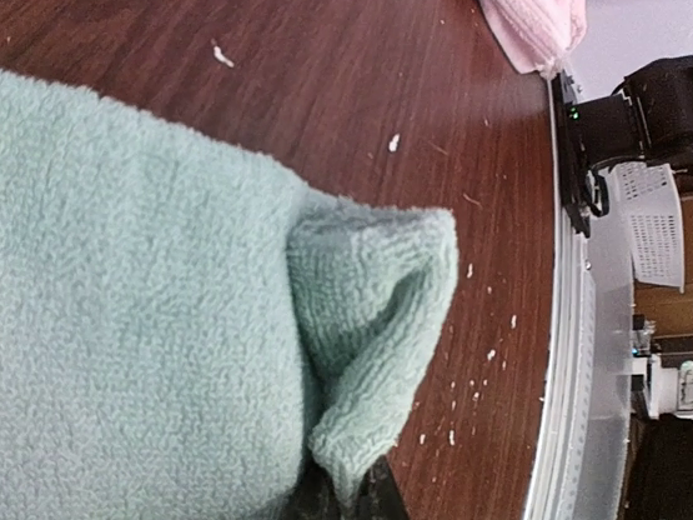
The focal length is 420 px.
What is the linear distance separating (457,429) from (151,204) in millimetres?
140

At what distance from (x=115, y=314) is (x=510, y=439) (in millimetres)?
197

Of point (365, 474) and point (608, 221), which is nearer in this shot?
point (365, 474)

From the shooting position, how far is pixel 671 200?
0.561 metres

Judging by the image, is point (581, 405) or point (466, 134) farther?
point (581, 405)

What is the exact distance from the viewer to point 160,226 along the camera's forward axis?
0.062 meters

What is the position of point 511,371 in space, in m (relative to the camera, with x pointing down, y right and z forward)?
(0.056, 0.083, 0.196)

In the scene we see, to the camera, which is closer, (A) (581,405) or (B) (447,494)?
(B) (447,494)

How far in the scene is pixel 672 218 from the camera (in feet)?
1.896

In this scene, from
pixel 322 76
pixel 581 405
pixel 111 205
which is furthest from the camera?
pixel 581 405

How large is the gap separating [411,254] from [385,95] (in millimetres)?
85

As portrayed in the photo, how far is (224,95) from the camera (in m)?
0.093

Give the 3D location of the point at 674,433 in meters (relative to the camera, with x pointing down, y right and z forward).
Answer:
(0.385, 0.730, 0.683)

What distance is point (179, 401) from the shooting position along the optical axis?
0.063 m

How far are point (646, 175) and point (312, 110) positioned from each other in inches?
27.61

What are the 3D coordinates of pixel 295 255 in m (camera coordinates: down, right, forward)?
(-0.001, -0.010, 0.079)

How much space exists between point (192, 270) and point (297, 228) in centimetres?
2.4

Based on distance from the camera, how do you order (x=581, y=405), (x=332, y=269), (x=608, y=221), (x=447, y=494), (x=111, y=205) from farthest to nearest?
(x=608, y=221), (x=581, y=405), (x=447, y=494), (x=332, y=269), (x=111, y=205)

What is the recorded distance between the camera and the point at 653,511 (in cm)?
61.5

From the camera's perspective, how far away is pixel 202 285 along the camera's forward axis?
0.066 m

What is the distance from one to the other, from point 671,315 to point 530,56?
265.6 centimetres

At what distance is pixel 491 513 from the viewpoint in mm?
172

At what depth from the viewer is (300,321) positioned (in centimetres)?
8.2
